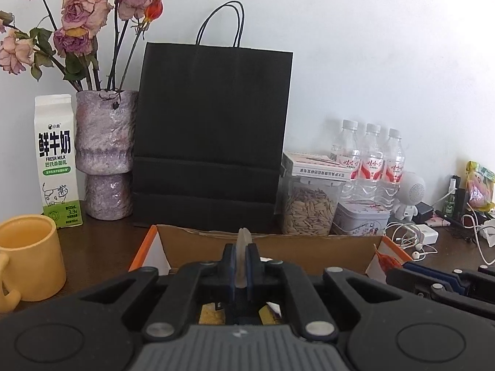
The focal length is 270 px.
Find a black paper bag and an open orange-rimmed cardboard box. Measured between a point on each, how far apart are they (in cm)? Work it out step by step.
Black paper bag: at (212, 144), depth ≈ 45.2 cm
Open orange-rimmed cardboard box: at (272, 246), depth ≈ 34.8 cm
Difference across the image ≈ 17.2 cm
Depth difference = 45.2 - 34.8 = 10.4 cm
Total distance = √(difference across the image² + depth difference²) = √(17.2² + 10.4²) = 20.1 cm
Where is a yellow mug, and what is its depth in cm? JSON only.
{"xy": [25, 262], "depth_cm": 22.1}
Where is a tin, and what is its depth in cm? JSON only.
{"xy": [361, 222], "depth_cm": 48.5}
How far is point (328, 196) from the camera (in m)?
0.494
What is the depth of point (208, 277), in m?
0.096
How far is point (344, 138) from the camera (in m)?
0.555
